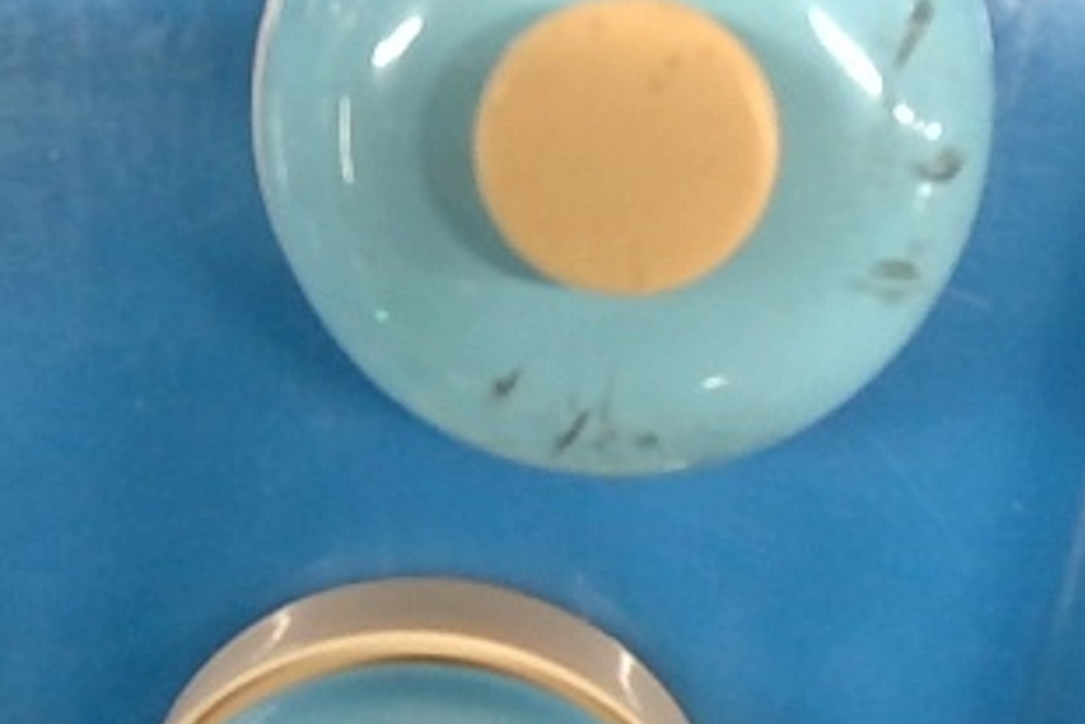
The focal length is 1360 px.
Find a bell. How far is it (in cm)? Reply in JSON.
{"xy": [621, 103], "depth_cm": 8.8}
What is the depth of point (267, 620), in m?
0.143
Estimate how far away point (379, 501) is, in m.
0.141
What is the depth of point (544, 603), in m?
0.143
